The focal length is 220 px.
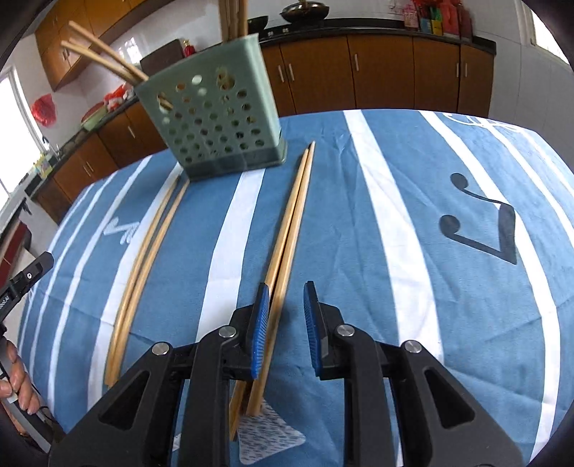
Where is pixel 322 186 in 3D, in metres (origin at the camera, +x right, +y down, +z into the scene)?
(0.034, -0.043, 0.203)

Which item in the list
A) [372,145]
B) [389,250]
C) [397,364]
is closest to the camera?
[397,364]

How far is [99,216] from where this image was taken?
0.969ft

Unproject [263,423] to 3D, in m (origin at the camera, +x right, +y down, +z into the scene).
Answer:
(-0.013, 0.110, 0.093)

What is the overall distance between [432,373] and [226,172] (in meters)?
0.263

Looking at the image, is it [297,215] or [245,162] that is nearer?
[297,215]

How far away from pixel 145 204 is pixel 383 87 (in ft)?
4.628

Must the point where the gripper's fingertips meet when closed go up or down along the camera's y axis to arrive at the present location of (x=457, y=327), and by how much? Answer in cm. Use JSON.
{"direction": "down", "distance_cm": 2.3}

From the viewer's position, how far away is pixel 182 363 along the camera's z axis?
6.5 centimetres

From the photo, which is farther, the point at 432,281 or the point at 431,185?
the point at 431,185

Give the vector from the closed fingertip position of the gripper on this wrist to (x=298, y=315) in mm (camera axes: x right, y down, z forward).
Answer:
(6, 15, 4)

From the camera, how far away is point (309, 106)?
1.206 metres

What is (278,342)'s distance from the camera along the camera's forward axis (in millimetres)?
125

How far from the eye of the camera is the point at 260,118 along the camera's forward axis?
0.644ft

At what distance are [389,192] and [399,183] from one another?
1.8cm

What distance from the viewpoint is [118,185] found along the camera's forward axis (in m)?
0.346

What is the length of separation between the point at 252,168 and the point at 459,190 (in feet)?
0.737

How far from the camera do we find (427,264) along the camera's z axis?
5.20 inches

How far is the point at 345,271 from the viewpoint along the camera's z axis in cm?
14.5

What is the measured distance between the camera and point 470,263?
12.1 centimetres

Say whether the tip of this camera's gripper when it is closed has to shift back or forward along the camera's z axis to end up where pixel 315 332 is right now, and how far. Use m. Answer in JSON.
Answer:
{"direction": "back", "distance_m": 0.049}

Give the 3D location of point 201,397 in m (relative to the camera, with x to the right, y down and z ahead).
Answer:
(-0.024, 0.046, 0.047)

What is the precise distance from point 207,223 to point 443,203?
221 millimetres

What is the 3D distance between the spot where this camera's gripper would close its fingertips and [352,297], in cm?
4.1

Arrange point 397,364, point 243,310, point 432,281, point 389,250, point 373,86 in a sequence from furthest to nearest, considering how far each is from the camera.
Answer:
1. point 373,86
2. point 389,250
3. point 432,281
4. point 243,310
5. point 397,364

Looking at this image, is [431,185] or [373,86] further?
[373,86]

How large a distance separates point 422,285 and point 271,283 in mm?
103
